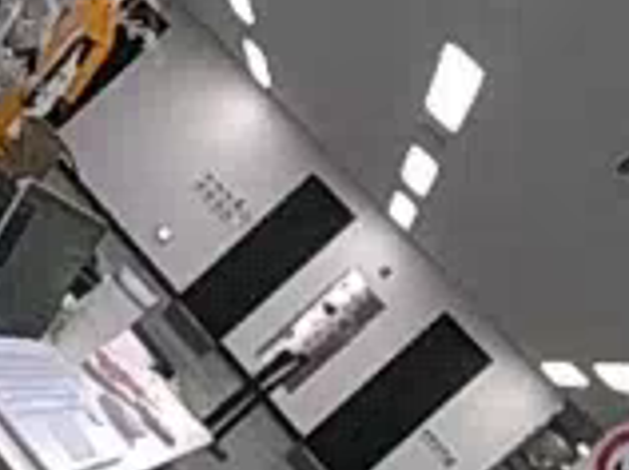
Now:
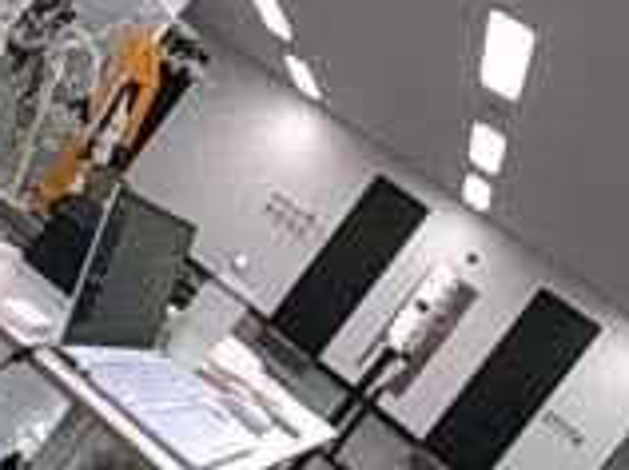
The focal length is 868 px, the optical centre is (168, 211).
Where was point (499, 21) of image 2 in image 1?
[452, 54]
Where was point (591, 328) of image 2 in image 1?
[482, 358]
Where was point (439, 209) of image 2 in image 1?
[364, 218]
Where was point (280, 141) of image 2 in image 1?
[223, 122]
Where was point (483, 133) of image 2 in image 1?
[418, 156]
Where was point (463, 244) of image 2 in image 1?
[380, 257]
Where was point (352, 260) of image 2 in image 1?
[270, 254]
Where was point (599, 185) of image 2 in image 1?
[515, 227]
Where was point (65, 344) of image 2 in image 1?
out of view
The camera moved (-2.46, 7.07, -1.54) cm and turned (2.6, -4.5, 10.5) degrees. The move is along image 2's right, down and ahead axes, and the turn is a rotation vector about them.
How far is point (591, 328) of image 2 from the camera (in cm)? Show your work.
Match in image 1: (482, 358)
Lens distortion: small
Without the rotation = (482, 358) rotated by (-2.6, 4.5, -10.5) degrees = (590, 336)
Disparity in y = 336 - 328 = 8 px, too small to triangulate
Depth by eye ≈ 872.4 cm
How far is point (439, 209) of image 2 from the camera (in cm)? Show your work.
Match in image 1: (364, 218)
Lens distortion: small
Without the rotation = (364, 218) rotated by (-2.6, 4.5, -10.5) degrees = (438, 215)
Disparity in y = 215 - 209 = 6 px, too small to triangulate
Depth by eye ≈ 882.1 cm
